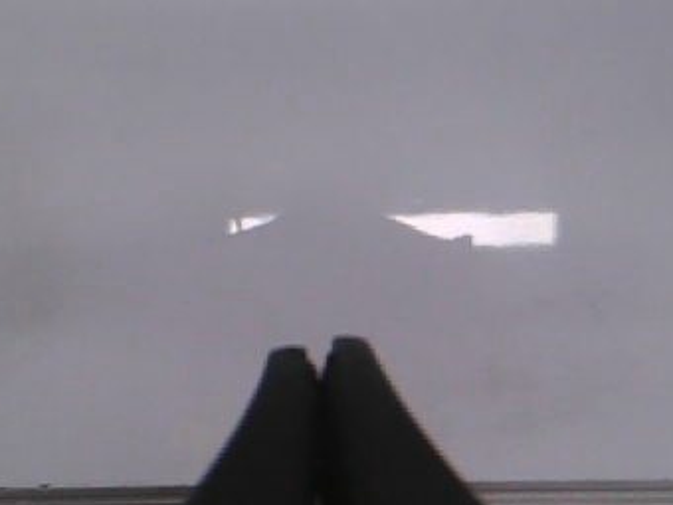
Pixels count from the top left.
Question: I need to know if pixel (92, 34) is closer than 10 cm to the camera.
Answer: no

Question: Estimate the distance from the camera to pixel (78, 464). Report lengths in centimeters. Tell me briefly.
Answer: Estimated at 30.7 cm.

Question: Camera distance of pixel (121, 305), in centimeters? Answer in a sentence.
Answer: Pixel (121, 305) sits about 30.0 cm away.

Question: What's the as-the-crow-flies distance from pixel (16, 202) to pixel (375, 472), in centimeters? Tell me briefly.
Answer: About 23.5 cm apart.

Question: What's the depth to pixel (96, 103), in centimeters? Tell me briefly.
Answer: Estimated at 29.1 cm.

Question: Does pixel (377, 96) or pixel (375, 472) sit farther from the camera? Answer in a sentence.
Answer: Pixel (377, 96), it's more distant.

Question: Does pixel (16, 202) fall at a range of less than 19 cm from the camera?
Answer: no

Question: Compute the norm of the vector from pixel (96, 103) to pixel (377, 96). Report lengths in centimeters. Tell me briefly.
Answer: ~8.6 cm

